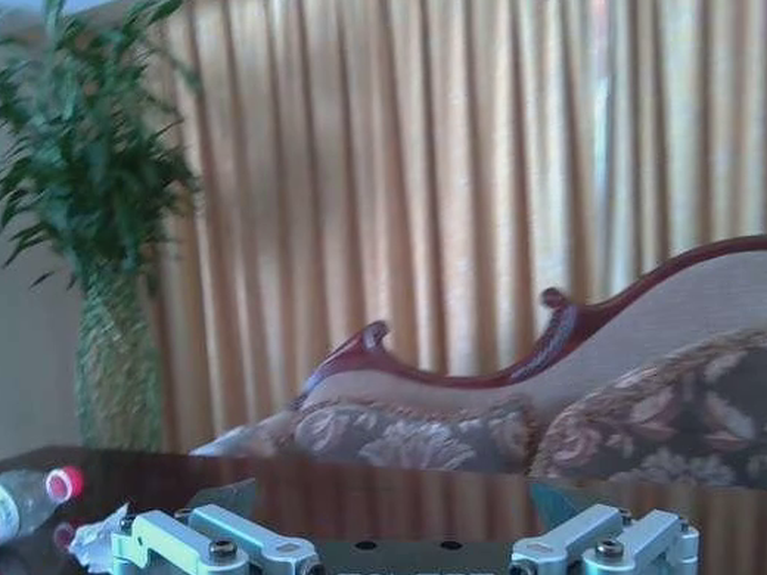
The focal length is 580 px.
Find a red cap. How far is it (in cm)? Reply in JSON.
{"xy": [67, 479], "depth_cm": 57.8}
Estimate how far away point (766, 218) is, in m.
1.941
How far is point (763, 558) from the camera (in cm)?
41.6
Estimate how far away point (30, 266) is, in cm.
272.7
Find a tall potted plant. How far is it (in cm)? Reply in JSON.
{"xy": [89, 180], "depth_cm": 198.3}
